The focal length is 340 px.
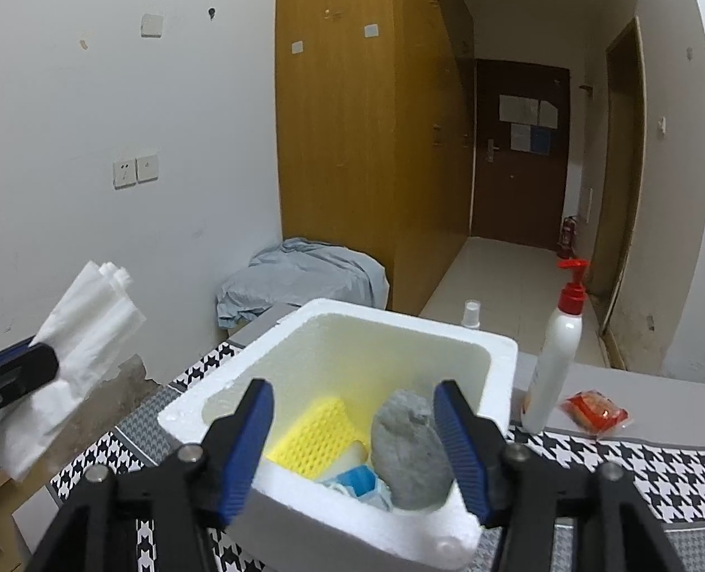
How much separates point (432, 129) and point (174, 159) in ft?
4.42

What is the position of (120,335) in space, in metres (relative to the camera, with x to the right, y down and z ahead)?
(-0.108, 0.022, 0.131)

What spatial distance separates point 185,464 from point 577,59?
412.6 cm

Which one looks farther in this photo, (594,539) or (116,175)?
(116,175)

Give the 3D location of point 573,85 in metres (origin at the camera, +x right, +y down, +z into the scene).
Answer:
(2.295, -2.120, 2.534)

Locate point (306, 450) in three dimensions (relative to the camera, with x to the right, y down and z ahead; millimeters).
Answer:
(-39, 140, 265)

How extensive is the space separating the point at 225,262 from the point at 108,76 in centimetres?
89.8

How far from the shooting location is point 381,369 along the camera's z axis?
267 millimetres

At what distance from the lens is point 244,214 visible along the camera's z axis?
1419 mm

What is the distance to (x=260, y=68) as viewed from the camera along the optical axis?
127.2 cm

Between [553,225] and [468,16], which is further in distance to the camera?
[553,225]

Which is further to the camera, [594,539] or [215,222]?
[215,222]

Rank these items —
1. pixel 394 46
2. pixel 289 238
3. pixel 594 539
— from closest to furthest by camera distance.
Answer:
1. pixel 594 539
2. pixel 394 46
3. pixel 289 238

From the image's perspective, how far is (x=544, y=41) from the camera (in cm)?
247.6

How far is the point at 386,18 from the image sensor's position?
3.466ft

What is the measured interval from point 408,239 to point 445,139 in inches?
37.92

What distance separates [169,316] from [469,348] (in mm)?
1199

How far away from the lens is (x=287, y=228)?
1.68 meters

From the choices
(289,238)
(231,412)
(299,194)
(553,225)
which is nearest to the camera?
(231,412)

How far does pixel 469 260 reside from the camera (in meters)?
3.00

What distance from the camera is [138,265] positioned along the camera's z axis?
3.249 feet

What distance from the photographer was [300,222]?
1625mm

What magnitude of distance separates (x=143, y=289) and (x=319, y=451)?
1033mm
